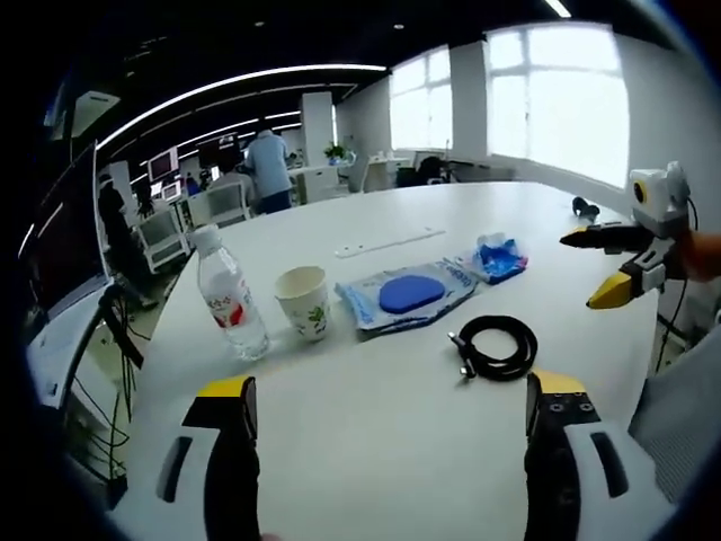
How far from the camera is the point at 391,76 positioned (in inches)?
137.15

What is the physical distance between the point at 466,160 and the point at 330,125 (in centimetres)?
387.9

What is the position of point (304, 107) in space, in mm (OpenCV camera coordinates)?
(-1882, -4106, 4472)

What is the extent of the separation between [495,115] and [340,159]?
90.49 inches

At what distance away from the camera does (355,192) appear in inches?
86.59

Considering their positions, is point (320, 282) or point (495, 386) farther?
point (320, 282)

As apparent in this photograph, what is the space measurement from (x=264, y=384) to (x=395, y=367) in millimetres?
160

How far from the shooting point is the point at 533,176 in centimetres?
202.6

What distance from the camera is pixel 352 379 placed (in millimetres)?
251

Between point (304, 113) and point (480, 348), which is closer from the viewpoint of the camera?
point (480, 348)

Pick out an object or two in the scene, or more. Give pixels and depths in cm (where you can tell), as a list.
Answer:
- white table (372, 440): 18.6 cm
- paper cup (305, 302): 26.2 cm
- coiled black cable (491, 344)
- white strip (389, 242): 56.4 cm
- clear water bottle (231, 296)
- small blue packet (497, 257): 44.1 cm

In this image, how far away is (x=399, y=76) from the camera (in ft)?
10.861

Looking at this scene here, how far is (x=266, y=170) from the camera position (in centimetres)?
211.7

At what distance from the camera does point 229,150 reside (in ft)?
7.694

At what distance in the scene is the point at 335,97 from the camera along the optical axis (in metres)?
5.056

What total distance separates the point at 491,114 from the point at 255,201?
295.8 centimetres

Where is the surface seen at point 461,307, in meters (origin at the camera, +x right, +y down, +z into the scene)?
(0.120, 0.045, 0.350)

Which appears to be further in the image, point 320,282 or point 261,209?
point 261,209
